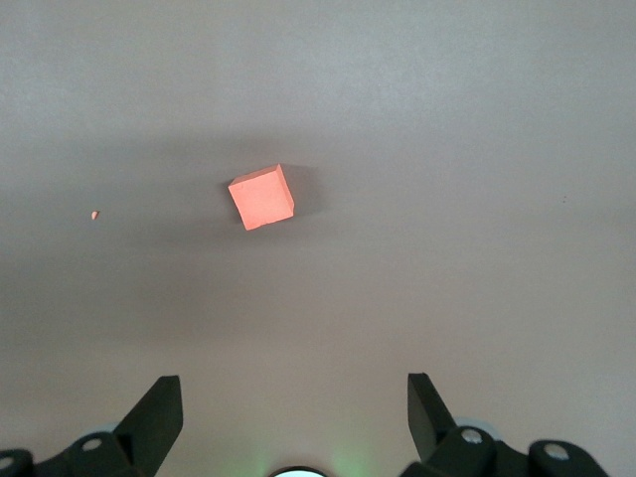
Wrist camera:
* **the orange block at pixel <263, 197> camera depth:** 46.5 cm
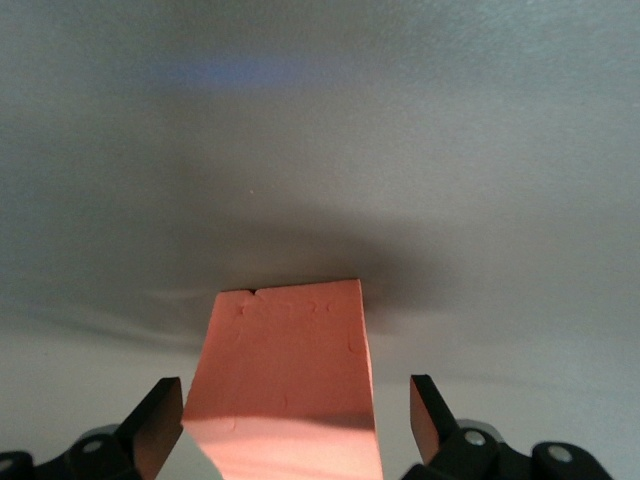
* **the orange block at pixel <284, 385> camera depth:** 12.7 cm
